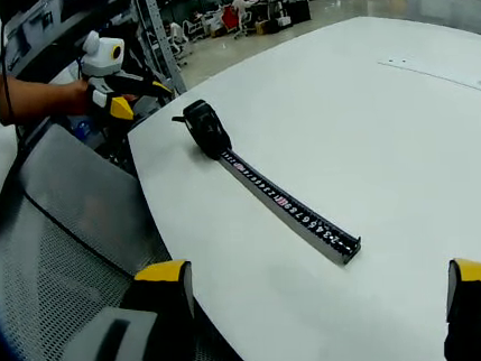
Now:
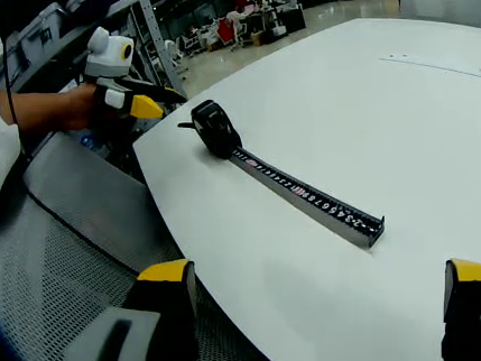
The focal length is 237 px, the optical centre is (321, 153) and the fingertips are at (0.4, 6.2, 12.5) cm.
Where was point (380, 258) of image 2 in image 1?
[355, 275]
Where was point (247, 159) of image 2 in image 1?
[235, 163]
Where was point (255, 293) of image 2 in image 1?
[236, 299]
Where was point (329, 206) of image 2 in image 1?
[309, 220]
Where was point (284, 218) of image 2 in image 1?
[266, 228]
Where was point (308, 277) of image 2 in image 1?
[285, 288]
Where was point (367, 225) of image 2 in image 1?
[343, 243]
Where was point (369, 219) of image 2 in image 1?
[346, 237]
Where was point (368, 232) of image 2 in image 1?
[343, 251]
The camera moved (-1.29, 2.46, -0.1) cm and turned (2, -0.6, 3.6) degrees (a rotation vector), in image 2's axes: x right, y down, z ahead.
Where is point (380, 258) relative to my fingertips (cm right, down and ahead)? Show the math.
In image 1: (355, 275)
Lens distortion: too large to triangulate
Depth ~ 19.4 cm
Right of the camera ~ 5.3 cm
Down from the camera ~ 9.5 cm
Offset = (right, down, depth) - fingertips = (5.3, 9.5, 19.4) - (0.4, 6.2, 12.5) = (4.9, 3.3, 6.9) cm
If I closed now, would that point be between the fingertips? no
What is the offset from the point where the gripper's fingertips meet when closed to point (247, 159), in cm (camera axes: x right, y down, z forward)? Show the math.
In image 1: (235, 163)
Lens distortion: small
With the camera's turn undone = (235, 163) rotated by (-2, 0.6, -3.6) degrees = (239, 177)
Parallax in y = 177 - 159 = 18 px
Pixels from centre = 177 - 153 = 24 px
Depth = (focal length * move down - pixels from centre * move ahead) / parallax = (237 * 2.46 - 24 * (-0.1)) / 18 = (583.02 - (-2.4)) / 18 = 585.42 / 18 = 32.5 cm
Right of the camera ~ -10.6 cm
Down from the camera ~ 1.0 cm
Offset = (right, down, depth) - fingertips = (-10.6, 1.0, 32.5) - (0.4, 6.2, 12.5) = (-11.0, -5.2, 20.0) cm
If I closed now, would that point be between the fingertips? no
